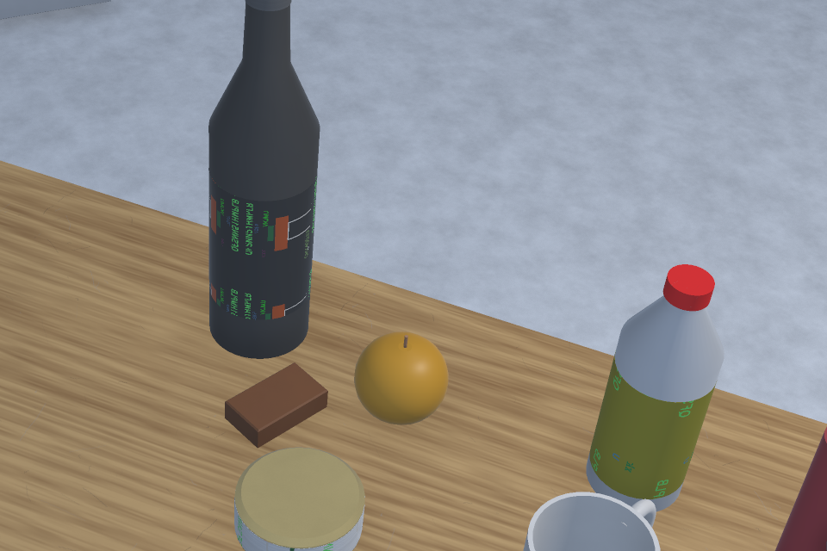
By my estimate, the bottle seen at <657, 393> is 89.2 centimetres from the camera.
The spot at pixel <749, 199> is at a depth of 234.3 centimetres.
Measured from the camera, the block seen at <276, 405> is 98.6 centimetres away.
A string stretched from the can seen at <299, 503> to the block seen at <276, 405> would measure 10.5 centimetres.
The distance between the lens and the can seen at <299, 503> is 89.9 centimetres.
Of the pair the spot at pixel <230, 281> and the spot at pixel <485, 218>, the one farther out is the spot at pixel <485, 218>.
The image puts the spot at pixel <501, 355> at a depth of 107.3 centimetres.
